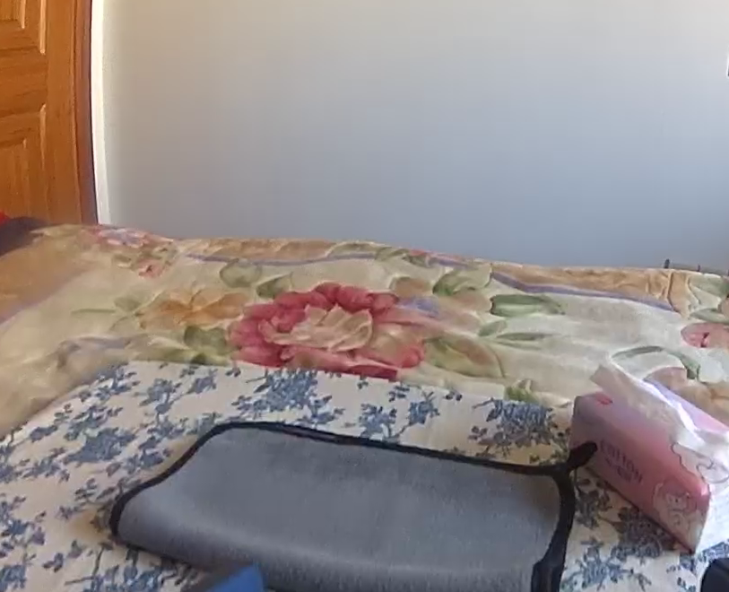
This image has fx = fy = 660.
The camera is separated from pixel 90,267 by 0.972 meters.
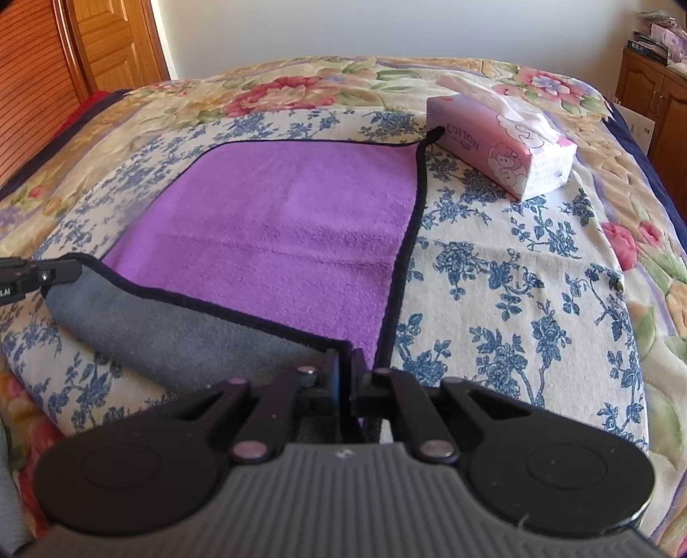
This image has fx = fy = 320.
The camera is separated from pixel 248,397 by 0.080 meters.
